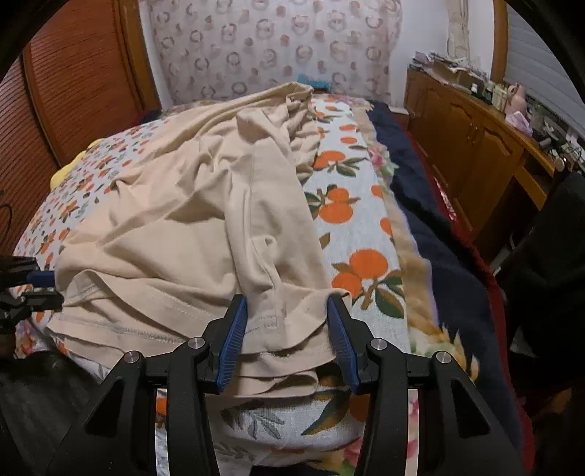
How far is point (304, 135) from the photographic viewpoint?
250 mm

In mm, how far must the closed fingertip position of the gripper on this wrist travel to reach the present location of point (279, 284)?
22

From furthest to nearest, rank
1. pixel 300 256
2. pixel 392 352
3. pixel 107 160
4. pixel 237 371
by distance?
pixel 107 160 > pixel 300 256 > pixel 237 371 > pixel 392 352

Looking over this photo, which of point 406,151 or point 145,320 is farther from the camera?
point 406,151

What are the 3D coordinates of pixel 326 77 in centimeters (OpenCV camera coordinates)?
(35.5, -147.7, 160.0)

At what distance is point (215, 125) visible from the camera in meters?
0.23

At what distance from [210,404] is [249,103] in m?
0.31

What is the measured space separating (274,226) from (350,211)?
74 mm

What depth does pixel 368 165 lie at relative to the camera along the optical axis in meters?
0.21

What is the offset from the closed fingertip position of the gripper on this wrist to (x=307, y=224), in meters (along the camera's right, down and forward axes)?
(0.011, -0.047, 0.004)

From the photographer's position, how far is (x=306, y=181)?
202 millimetres

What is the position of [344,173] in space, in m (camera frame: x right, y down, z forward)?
(0.055, -0.066, 0.205)

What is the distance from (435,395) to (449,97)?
1649 mm

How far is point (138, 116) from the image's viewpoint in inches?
40.83

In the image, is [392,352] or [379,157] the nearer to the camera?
[392,352]

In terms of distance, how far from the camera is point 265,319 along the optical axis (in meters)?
0.10

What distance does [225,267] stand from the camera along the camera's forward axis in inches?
4.87

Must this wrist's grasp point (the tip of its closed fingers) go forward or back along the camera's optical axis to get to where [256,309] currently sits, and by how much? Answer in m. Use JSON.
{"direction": "back", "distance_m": 0.021}

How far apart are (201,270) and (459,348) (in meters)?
0.45

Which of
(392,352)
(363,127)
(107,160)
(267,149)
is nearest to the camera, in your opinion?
(392,352)

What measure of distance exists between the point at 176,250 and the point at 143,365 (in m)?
0.08

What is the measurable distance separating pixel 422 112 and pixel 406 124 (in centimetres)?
32.7

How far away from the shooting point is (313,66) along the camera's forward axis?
5.044 ft

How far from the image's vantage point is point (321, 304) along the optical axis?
0.367ft

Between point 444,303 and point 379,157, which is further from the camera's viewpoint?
point 379,157

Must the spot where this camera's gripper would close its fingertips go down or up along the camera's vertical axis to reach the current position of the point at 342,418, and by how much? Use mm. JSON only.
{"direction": "down", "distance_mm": 50}

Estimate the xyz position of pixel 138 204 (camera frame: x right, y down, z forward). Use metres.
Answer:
(-0.132, -0.034, 0.168)
